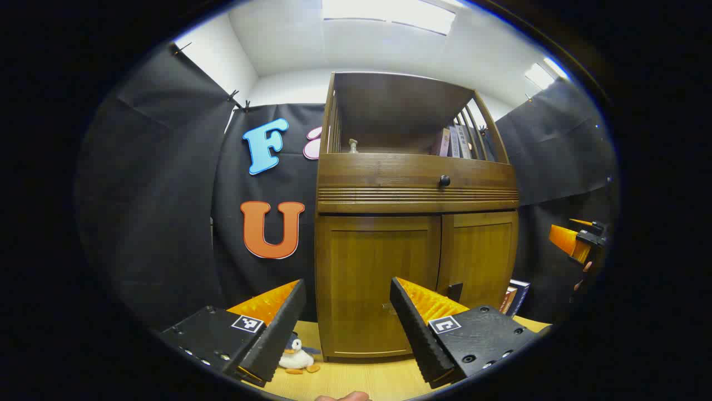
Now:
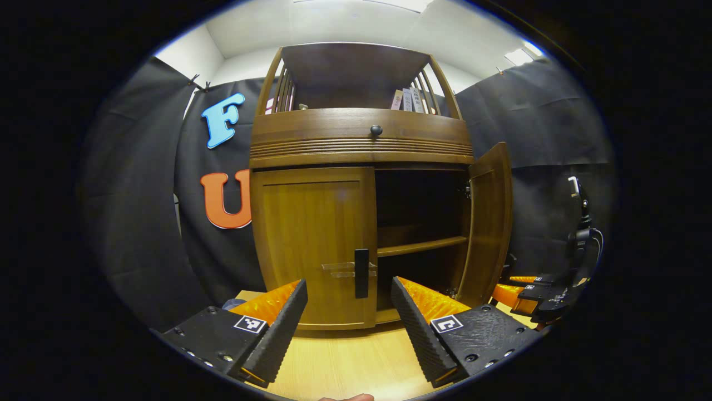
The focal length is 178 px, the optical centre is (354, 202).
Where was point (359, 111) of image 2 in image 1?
[425, 158]
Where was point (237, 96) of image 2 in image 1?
[280, 121]
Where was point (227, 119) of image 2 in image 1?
[270, 145]
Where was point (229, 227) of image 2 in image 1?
[268, 257]
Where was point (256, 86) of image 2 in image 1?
[299, 112]
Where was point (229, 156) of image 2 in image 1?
[272, 185]
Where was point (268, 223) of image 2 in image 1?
[333, 266]
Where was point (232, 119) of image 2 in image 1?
[276, 146]
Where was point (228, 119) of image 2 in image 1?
[271, 145]
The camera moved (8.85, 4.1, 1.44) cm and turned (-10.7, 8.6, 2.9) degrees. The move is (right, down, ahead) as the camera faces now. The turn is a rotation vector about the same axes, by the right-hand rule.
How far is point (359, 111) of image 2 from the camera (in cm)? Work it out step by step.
Match in image 1: (425, 158)
Lens distortion: too large to triangulate
Depth: about 34.1 cm
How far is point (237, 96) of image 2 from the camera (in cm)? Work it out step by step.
Match in image 1: (280, 121)
Lens distortion: too large to triangulate
Depth: about 61.8 cm
